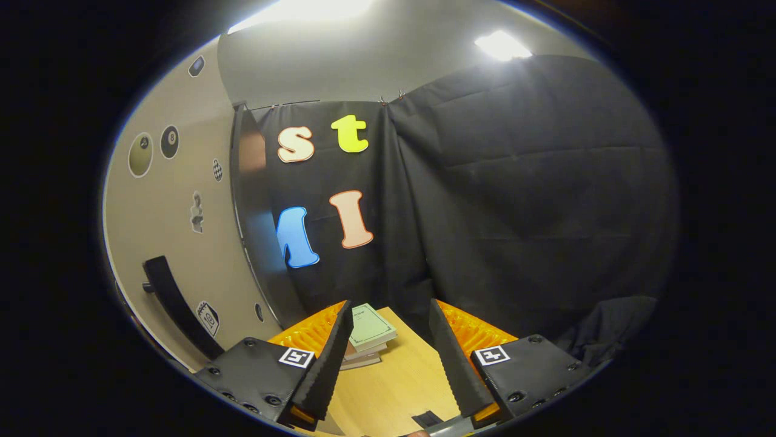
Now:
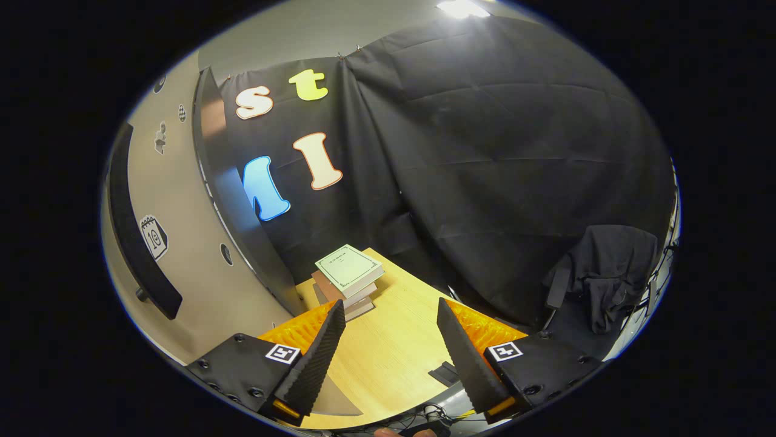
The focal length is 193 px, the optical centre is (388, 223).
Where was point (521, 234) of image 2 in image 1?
[535, 309]
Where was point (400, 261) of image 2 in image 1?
[414, 324]
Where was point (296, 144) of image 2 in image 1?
[332, 199]
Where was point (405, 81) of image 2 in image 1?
[444, 143]
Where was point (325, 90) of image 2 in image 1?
[365, 142]
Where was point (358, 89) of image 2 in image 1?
[398, 145]
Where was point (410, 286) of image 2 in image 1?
[417, 348]
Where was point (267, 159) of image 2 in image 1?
[302, 210]
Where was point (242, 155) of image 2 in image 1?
[279, 200]
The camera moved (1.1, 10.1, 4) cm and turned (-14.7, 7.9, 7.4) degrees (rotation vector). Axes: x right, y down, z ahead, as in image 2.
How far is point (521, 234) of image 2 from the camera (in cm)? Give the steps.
In image 1: (535, 309)
Lens distortion: too large to triangulate
Depth by eye ~ 59.2 cm
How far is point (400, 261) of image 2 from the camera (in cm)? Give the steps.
In image 1: (414, 324)
Lens distortion: too large to triangulate
Depth by eye ~ 99.1 cm
